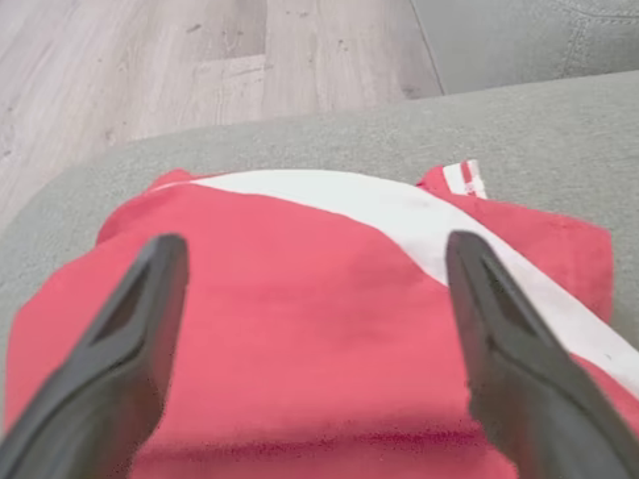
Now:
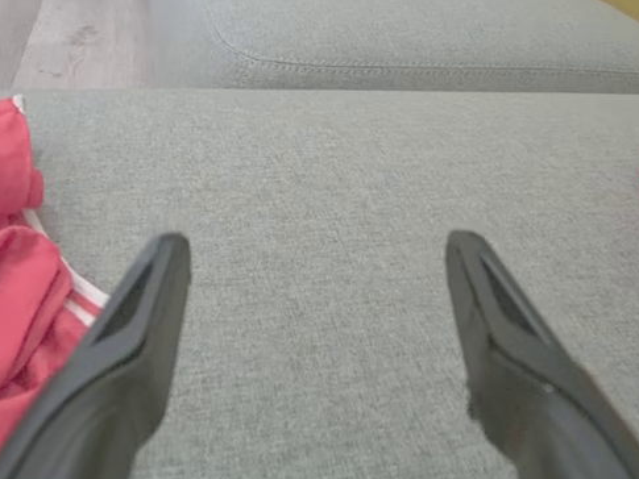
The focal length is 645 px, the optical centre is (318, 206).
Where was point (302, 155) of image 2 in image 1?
out of view
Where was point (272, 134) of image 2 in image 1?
out of view
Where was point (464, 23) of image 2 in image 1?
out of view
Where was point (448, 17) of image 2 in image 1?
out of view
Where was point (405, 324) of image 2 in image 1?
out of view
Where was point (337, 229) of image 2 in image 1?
out of view
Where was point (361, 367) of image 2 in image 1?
out of view
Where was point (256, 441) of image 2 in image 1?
out of view
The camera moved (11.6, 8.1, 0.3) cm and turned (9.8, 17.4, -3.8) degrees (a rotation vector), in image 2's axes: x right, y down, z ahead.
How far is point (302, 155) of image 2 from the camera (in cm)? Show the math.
Match in image 1: out of view, so can't triangulate
Depth ≈ 31.2 cm
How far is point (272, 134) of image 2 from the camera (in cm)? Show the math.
Match in image 1: out of view, so can't triangulate
Depth ≈ 33.4 cm
